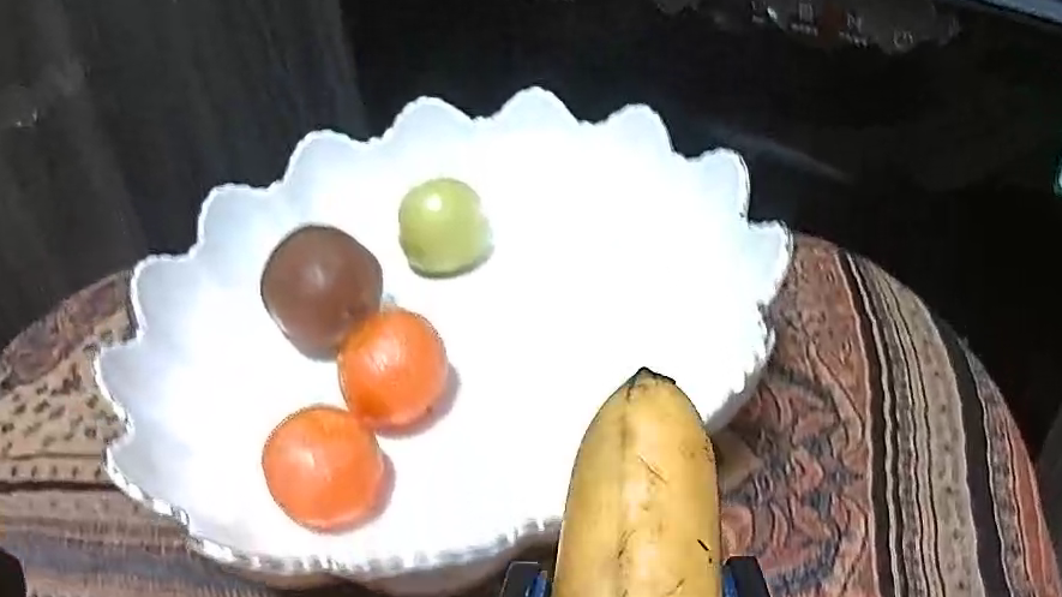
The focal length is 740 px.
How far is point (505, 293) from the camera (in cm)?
35.9
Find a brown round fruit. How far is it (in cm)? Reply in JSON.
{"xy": [321, 290], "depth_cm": 30.8}
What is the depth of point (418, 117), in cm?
37.5
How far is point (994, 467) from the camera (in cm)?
27.5
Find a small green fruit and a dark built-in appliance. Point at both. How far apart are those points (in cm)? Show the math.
Small green fruit: pixel (443, 227), depth ~ 35.0 cm
Dark built-in appliance: pixel (801, 41), depth ~ 37.4 cm
Difference in the image plane ~ 21.9 cm
Depth difference = 37.4 - 35.0 = 2.4 cm
Total distance = sqrt(difference in the image plane**2 + depth difference**2) = sqrt(21.9**2 + 2.4**2) = 22.0 cm
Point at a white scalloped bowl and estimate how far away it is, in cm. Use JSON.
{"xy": [621, 305], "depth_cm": 33.6}
